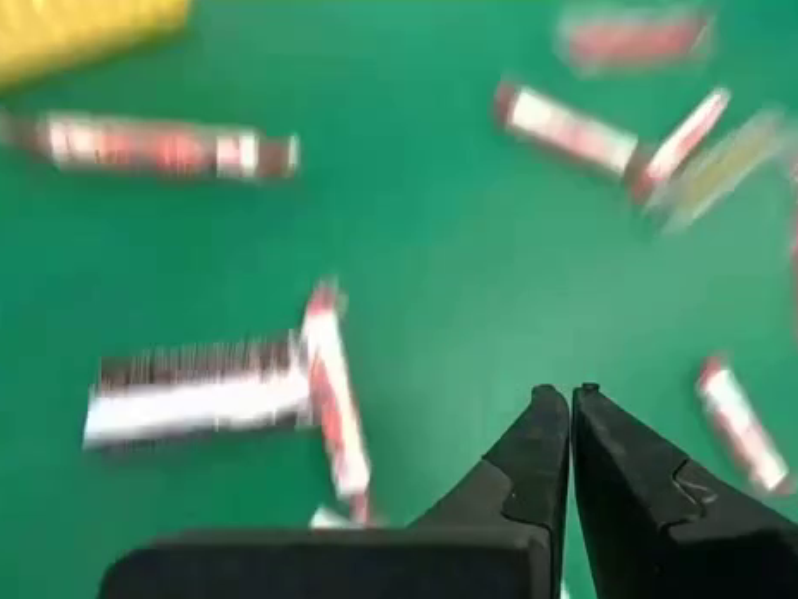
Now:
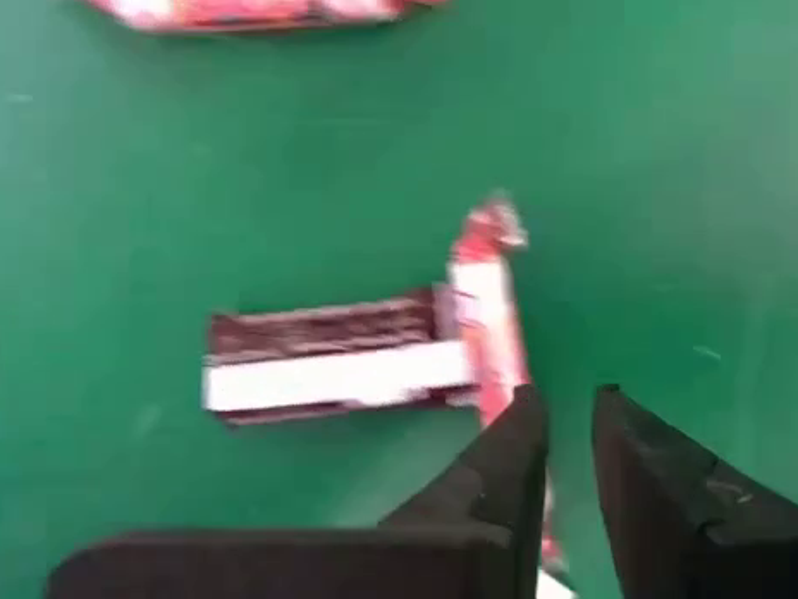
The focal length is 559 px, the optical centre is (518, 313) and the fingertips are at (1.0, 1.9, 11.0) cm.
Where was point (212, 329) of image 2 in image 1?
[101, 365]
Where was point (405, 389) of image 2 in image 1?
[260, 415]
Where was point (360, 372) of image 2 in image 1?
[227, 399]
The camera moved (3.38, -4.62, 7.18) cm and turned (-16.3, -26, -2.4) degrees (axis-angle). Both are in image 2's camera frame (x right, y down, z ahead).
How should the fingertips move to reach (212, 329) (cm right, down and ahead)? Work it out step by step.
In image 1: (101, 365)
Lens distortion: small
With the camera's turn undone = (101, 365) rotated by (16.3, 26, 2.4) degrees = (411, 197)
Disparity in x = 411 - 212 = 199 px
Pixels from centre = 411 - 518 = -107 px
Depth = (focal length * move right - pixels from centre * move ahead) / disparity = (559 * 3.38 - (-107) * 7.18) / 199 = (1889.42 - (-768.26)) / 199 = 2657.68 / 199 = 13.4 cm
Right of the camera = (x - centre x) * depth / focal length = (212 - 518) * 13.4 / 559 = -7.3 cm
Down from the camera = (y - centre y) * depth / focal length = (329 - 313) * 13.4 / 559 = 0.4 cm
From the fingertips = (right, down, depth) - fingertips = (-7.3, 0.4, 13.4) - (1.0, 1.9, 11.0) = (-8.3, -1.5, 2.4) cm
Between the fingers? no
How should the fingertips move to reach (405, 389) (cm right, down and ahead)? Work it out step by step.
In image 1: (260, 415)
Lens distortion: small
With the camera's turn undone = (260, 415) rotated by (16.3, 26, 2.4) degrees = (532, 245)
Disparity in y = 245 - 389 = -144 px
Pixels from centre = 245 - 313 = -68 px
Depth = (focal length * move down - pixels from centre * move ahead) / disparity = (559 * (-4.62) - (-68) * 7.18) / (-144) = (-2582.58 - (-488.24)) / (-144) = -2094.34 / (-144) = 14.5 cm
Right of the camera = (x - centre x) * depth / focal length = (405 - 518) * 14.5 / 559 = -2.9 cm
Down from the camera = (y - centre y) * depth / focal length = (389 - 313) * 14.5 / 559 = 2.0 cm
From the fingertips = (right, down, depth) - fingertips = (-2.9, 2.0, 14.5) - (1.0, 1.9, 11.0) = (-3.9, 0.1, 3.5) cm
Between the fingers? no
